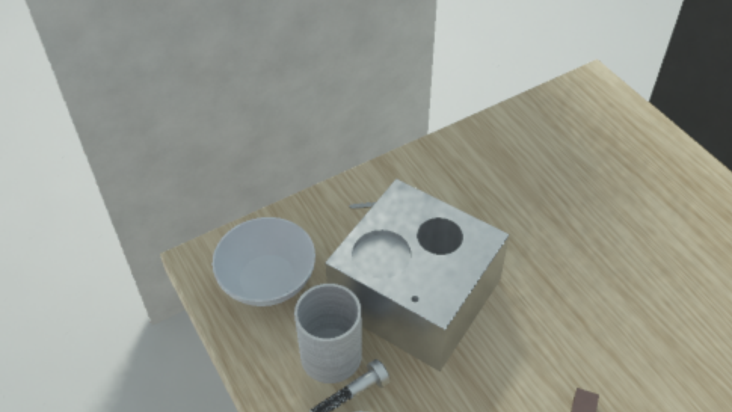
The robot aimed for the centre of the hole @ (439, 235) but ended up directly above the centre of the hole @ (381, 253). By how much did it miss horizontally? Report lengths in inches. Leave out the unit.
2.1
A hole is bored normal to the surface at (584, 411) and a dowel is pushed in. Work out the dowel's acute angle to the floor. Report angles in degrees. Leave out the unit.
90
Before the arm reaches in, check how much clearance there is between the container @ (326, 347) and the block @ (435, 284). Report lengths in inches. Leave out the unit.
0.4
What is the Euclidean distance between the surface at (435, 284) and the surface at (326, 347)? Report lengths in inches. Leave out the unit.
4.1
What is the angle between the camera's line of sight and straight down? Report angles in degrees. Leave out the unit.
39
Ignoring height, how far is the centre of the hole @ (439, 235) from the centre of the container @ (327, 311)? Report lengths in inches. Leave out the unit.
4.8
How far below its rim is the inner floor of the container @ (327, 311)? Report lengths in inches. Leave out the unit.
2.7
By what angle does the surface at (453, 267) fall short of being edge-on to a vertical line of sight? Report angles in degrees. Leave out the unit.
90
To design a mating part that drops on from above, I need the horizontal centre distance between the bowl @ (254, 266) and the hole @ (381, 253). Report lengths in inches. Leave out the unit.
4.2
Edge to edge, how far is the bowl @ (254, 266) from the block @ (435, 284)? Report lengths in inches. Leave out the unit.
0.8
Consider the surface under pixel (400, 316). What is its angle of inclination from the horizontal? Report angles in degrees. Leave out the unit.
90
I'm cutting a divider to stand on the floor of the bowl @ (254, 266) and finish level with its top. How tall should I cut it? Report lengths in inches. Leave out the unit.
1.2
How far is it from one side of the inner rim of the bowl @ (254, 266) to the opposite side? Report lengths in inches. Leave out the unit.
3.5
